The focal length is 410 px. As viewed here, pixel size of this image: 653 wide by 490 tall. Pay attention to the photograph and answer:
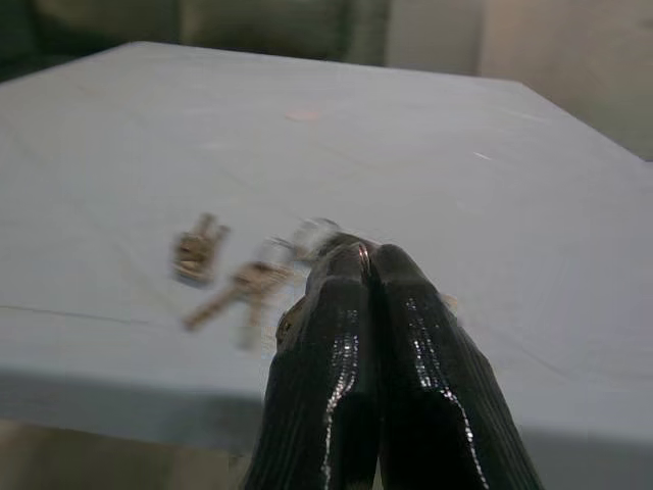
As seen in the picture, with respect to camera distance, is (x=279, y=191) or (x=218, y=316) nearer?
(x=218, y=316)

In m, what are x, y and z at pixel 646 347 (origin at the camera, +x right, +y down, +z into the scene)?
(0.158, 0.054, 0.200)

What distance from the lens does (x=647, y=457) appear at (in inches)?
6.09

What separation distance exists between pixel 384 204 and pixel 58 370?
224 mm

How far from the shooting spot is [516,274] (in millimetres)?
244

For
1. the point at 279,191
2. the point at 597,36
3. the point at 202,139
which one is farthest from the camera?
the point at 597,36

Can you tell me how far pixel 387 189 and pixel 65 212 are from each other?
22.9 cm

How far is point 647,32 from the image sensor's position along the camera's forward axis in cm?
77.5

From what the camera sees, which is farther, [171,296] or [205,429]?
[171,296]

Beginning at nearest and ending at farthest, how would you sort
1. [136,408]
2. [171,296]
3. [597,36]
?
[136,408] → [171,296] → [597,36]

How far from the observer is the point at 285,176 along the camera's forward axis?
34.0 cm

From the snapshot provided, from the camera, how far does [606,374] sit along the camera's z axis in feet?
0.60

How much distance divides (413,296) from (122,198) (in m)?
0.27

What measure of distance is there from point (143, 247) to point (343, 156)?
20.9 centimetres

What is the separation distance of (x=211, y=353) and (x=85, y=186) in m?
0.19

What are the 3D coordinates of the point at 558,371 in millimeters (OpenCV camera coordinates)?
(105, 60, 183)

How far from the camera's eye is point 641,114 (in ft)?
2.55

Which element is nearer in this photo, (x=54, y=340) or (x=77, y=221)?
(x=54, y=340)

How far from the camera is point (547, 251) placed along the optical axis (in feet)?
0.88

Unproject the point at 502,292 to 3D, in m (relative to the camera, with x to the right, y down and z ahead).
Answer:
(0.099, 0.030, 0.228)

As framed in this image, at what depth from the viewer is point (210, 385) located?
6.40 inches

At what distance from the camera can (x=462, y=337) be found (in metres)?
0.07

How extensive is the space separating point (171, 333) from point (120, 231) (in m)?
0.10
